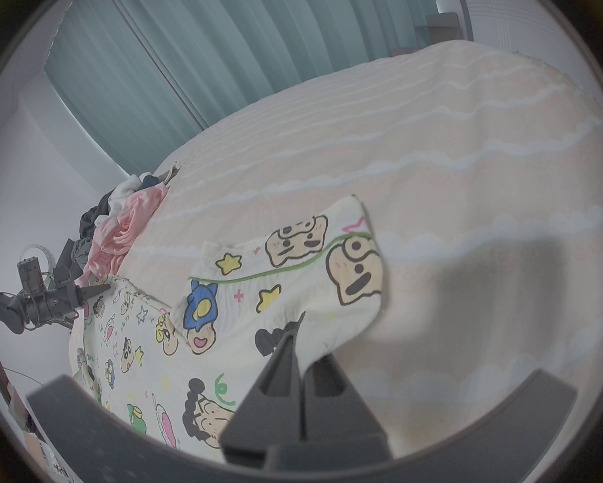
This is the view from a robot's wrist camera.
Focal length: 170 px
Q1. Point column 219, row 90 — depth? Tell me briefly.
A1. Estimated at 868 millimeters.

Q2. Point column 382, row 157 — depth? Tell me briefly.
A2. Estimated at 139 millimeters.

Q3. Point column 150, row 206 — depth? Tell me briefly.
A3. Estimated at 344 millimeters.

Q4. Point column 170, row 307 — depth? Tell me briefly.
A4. Estimated at 145 millimeters.

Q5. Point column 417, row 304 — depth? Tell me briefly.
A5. Estimated at 75 millimeters.

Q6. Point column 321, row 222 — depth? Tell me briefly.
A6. Estimated at 116 millimeters.

